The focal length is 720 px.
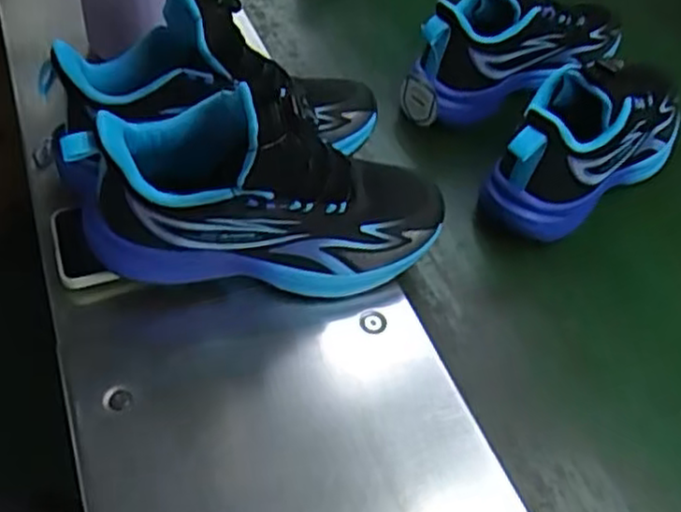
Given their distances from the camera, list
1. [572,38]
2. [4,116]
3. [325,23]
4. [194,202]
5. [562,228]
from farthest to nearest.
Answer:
[4,116]
[325,23]
[572,38]
[562,228]
[194,202]

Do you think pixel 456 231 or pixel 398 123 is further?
pixel 398 123

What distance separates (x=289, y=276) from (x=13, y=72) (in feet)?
1.105

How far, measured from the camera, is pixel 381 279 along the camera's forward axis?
518 millimetres

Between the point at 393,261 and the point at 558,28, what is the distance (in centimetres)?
30.1

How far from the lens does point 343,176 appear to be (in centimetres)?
48.6

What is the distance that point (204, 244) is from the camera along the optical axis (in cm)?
46.5

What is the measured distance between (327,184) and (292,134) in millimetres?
62

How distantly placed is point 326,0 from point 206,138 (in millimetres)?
465

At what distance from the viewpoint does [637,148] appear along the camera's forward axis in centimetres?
60.3

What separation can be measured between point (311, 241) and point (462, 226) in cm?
16.8

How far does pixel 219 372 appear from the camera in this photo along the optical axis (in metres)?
0.592

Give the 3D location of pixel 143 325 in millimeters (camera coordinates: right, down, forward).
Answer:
(-144, 50, 524)

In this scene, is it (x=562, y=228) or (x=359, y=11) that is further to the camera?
(x=359, y=11)

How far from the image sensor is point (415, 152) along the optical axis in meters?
0.718

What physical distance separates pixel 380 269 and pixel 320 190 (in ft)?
0.275

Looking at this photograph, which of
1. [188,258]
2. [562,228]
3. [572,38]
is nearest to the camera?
[188,258]

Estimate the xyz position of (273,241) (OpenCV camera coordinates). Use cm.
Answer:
(-4.4, -1.0, 47.4)

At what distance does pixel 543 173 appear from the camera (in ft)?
1.791

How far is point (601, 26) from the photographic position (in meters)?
0.710

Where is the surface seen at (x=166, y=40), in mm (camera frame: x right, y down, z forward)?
(-134, -166, 543)

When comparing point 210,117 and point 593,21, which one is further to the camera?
point 593,21

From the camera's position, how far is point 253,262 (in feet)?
1.601
